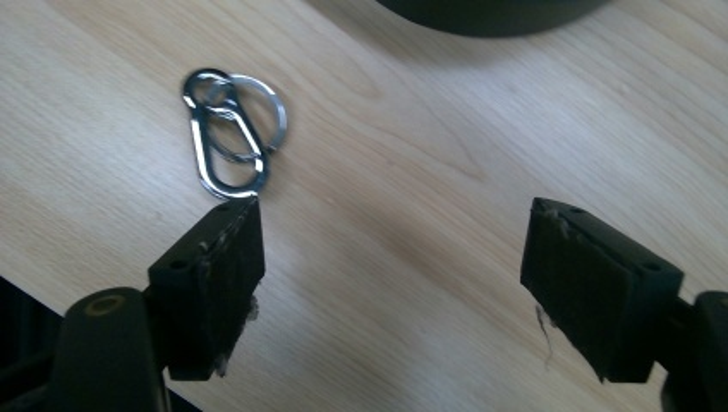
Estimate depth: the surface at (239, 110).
0.129 meters
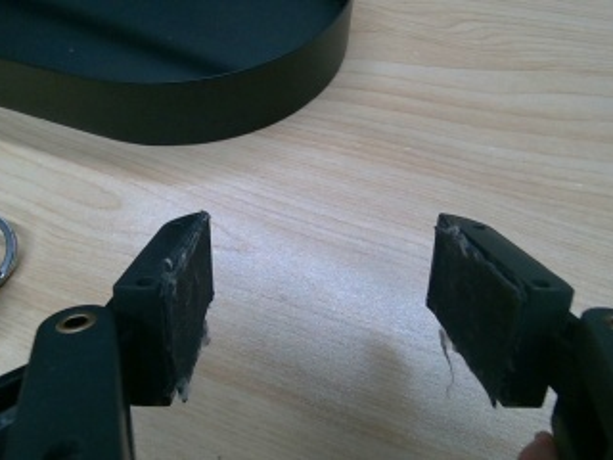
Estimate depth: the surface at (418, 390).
0.116 meters
